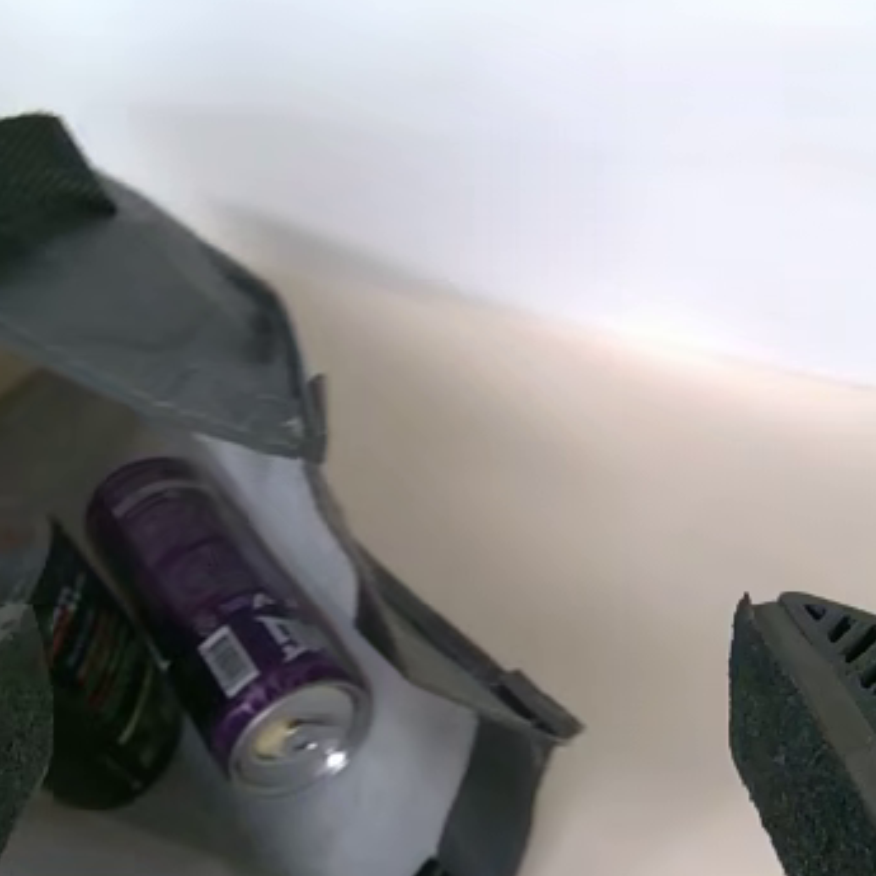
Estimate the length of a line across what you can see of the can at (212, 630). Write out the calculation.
True span ≈ 5.5 cm
Opposite edges: (167, 659), (291, 580)
Apparent span = √((291 − 167)² + (659 − 580)²) = 147 px
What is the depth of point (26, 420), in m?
0.528
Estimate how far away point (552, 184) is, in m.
0.446
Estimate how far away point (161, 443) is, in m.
0.496
